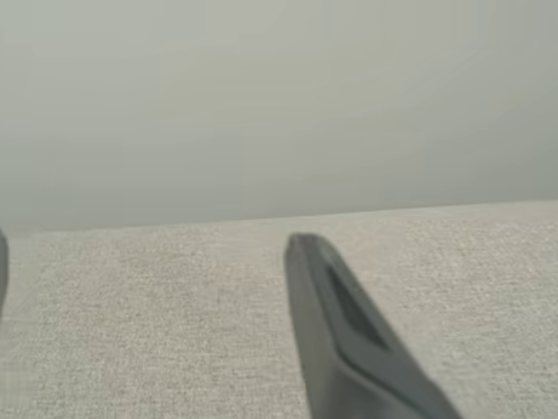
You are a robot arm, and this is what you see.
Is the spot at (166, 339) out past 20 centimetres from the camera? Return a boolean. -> True
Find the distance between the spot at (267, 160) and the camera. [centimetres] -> About 65.4 centimetres.
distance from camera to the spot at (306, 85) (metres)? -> About 0.621 metres.
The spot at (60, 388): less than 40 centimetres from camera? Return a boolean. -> True
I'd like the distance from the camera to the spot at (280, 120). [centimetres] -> About 63.7 centimetres.
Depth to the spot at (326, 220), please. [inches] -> About 18.8 inches.
